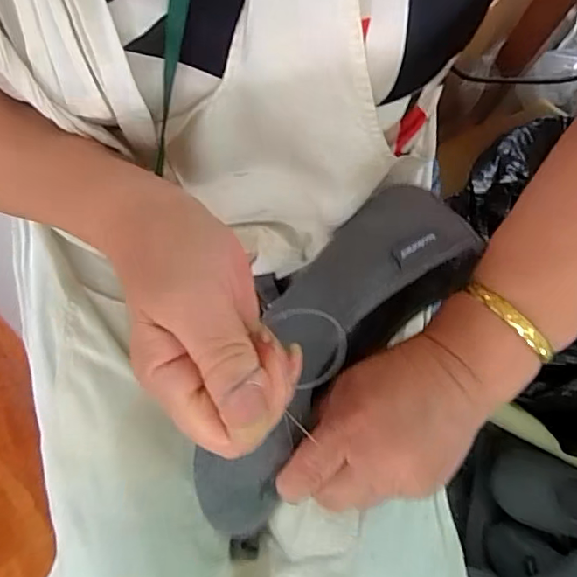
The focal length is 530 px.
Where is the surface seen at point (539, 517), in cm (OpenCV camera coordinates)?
(33.9, 30.9, 70.9)

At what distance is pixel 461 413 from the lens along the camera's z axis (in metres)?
0.287

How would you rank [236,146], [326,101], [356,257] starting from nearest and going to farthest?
[326,101] → [236,146] → [356,257]

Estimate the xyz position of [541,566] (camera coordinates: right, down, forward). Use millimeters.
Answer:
(338, 371, 703)

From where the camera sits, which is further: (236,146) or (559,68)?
(559,68)

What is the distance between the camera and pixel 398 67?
0.735 ft

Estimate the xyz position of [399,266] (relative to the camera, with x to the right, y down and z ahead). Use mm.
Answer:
(65, -13, 308)

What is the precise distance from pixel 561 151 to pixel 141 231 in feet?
0.748

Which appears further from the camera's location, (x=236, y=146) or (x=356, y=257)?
(x=356, y=257)

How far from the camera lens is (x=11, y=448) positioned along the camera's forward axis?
1.923 ft

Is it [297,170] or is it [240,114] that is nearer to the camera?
[240,114]

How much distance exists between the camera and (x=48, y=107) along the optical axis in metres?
0.226

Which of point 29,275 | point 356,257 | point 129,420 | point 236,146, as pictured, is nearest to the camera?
point 236,146

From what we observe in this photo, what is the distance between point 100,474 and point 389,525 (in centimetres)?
20.8

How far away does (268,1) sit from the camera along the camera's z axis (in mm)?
195

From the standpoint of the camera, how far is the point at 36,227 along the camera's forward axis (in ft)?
1.374

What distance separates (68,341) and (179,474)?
12.8cm

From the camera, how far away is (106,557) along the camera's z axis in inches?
14.40

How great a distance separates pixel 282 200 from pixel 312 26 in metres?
0.128

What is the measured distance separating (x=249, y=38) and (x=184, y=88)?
1.66 inches

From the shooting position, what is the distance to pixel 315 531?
0.388 m

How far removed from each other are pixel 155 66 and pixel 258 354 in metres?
0.132

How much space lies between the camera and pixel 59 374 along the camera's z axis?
393 millimetres
